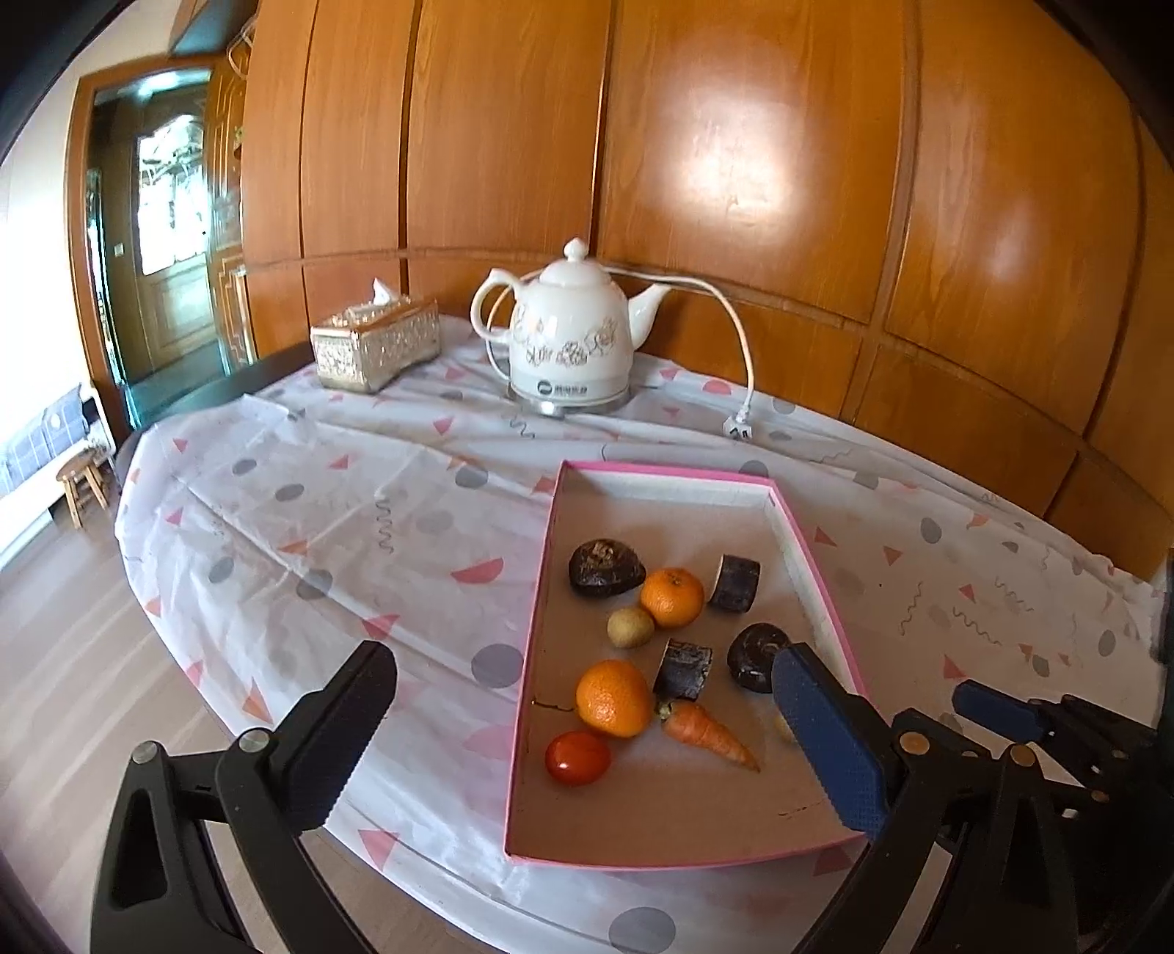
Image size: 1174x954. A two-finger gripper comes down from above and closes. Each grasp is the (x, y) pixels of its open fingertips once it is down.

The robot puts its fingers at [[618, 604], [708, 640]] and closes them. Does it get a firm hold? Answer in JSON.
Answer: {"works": true}

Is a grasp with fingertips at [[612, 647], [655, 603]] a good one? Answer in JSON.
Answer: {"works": false, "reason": "finger_hits_object"}

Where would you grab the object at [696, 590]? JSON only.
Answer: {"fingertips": [[638, 584], [678, 649]]}

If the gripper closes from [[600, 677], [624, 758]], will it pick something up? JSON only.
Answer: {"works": false, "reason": "blocked"}

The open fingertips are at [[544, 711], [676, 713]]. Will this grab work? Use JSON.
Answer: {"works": true}

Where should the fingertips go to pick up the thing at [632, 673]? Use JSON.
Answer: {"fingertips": [[556, 699], [668, 724]]}

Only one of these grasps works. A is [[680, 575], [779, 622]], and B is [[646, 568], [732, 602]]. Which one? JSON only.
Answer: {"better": "A", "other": "finger_hits_object"}

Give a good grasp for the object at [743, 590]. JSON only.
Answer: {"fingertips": [[694, 589], [762, 605]]}

